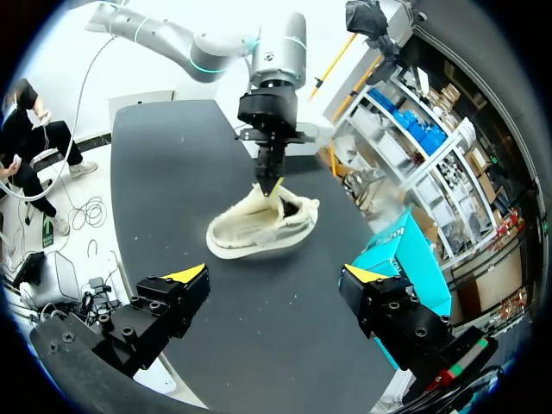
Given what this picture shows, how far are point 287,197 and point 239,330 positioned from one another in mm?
264

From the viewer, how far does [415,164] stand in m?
1.707

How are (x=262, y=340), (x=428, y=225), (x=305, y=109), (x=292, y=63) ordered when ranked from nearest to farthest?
1. (x=292, y=63)
2. (x=262, y=340)
3. (x=305, y=109)
4. (x=428, y=225)

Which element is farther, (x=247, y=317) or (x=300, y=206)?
(x=300, y=206)

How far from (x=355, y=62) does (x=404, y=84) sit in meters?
0.672

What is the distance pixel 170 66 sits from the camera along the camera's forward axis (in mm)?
886

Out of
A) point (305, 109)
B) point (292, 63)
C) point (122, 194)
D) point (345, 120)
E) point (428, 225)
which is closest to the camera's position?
point (292, 63)

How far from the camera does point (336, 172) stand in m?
2.182

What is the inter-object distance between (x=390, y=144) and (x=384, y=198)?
2.137ft

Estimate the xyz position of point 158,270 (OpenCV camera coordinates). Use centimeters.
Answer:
(-20.1, 11.0, 24.6)

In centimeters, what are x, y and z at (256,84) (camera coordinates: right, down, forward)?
(-3.5, -20.2, 25.8)

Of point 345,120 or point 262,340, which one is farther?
point 345,120

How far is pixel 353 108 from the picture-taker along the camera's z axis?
2.012 metres

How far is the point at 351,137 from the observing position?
7.585 ft

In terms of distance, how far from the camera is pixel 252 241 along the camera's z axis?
30.9cm

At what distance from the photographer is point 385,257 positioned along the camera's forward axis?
31.2 cm

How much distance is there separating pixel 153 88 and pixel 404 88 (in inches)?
96.04

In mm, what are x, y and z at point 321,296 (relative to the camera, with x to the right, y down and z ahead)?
(97, 200, 357)

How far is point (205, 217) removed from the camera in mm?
346

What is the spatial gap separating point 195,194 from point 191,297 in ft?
1.059

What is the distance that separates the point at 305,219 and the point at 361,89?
7.544ft

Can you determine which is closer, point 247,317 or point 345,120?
point 247,317

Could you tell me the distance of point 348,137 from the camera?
2.345 m
